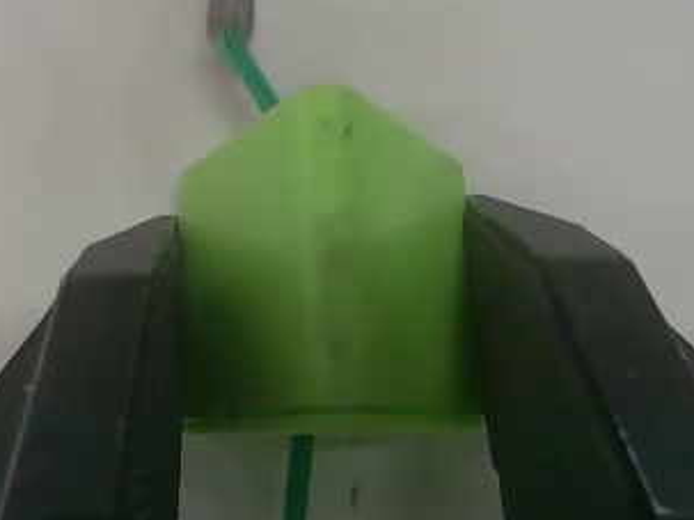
Checking the spot at pixel (275,46) against the lime-green block at (321,257), the one with less depth is the lime-green block at (321,257).
Checking the spot at pixel (152,24) against the spot at pixel (663,344), the one with less depth is the spot at pixel (663,344).
Checking the spot at pixel (225,308) against the spot at pixel (598,413), the one with less depth is the spot at pixel (598,413).
From the viewpoint of this photo, the spot at pixel (594,342) is 2.8 inches away.
Seen from the camera, the spot at pixel (269,418) lies at a depth of 3.3 inches.
A string stretched from the spot at pixel (594,342) to the spot at pixel (152,24) would measure 2.7 inches.
